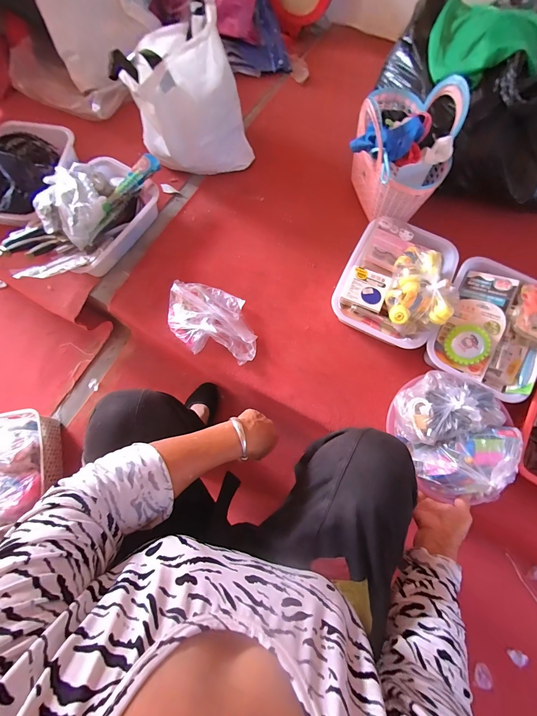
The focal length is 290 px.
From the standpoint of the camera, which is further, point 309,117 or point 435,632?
point 309,117

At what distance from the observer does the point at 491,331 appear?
1.884 feet

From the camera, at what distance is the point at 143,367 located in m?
0.83

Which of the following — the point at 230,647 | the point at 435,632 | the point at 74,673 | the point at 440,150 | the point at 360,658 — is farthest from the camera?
the point at 440,150

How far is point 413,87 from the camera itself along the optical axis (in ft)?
2.23

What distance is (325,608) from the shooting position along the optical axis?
26.5 cm

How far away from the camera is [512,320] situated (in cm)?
58.1

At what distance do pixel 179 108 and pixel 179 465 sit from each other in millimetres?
769

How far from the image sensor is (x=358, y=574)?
347 millimetres

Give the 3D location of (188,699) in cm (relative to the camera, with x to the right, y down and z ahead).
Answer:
(-4.6, 19.7, 16.4)

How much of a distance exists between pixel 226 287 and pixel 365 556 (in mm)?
589

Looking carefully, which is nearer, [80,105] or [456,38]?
[456,38]

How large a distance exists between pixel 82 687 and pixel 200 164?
0.90 m

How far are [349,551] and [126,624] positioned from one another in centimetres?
25.3

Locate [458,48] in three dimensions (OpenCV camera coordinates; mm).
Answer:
(400, -652, 602)

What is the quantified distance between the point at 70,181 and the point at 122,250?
174 millimetres

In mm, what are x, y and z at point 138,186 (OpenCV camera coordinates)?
(-319, -422, 704)

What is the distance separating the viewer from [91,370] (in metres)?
0.85

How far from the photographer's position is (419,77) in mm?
661

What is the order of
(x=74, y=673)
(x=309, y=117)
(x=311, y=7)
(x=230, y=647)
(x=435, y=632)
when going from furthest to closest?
1. (x=311, y=7)
2. (x=309, y=117)
3. (x=435, y=632)
4. (x=230, y=647)
5. (x=74, y=673)

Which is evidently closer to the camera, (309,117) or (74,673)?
(74,673)

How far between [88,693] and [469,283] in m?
0.81

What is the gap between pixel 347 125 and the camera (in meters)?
0.81
